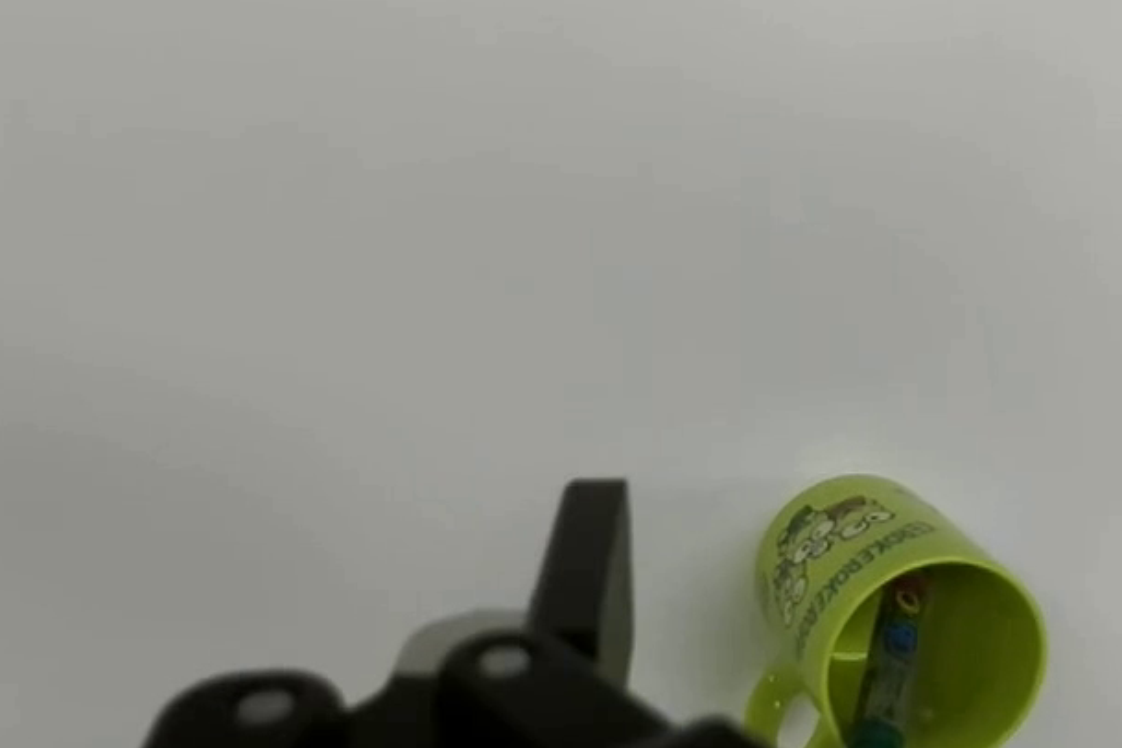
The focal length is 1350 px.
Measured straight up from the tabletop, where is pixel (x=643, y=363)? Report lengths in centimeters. 0.0 cm.
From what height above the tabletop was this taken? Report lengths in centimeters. 50.0 cm.
